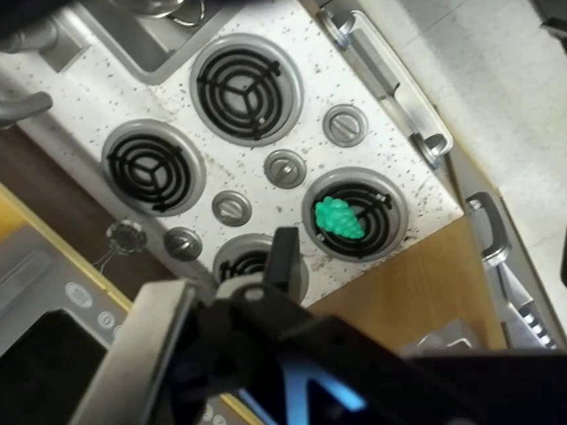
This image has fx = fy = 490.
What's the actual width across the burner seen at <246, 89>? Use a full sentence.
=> The span of the burner seen at <246, 89> from edge to edge is 12.9 centimetres.
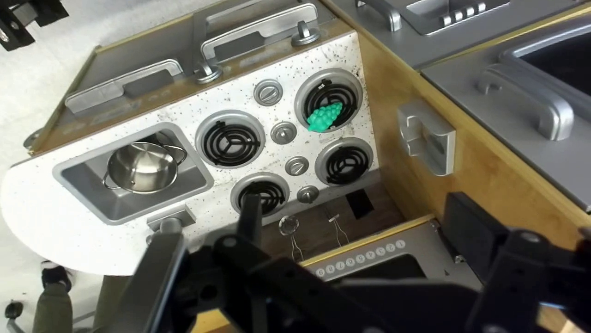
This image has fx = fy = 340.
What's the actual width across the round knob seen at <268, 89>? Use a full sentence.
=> The span of the round knob seen at <268, 89> from edge to edge is 5.0 centimetres.
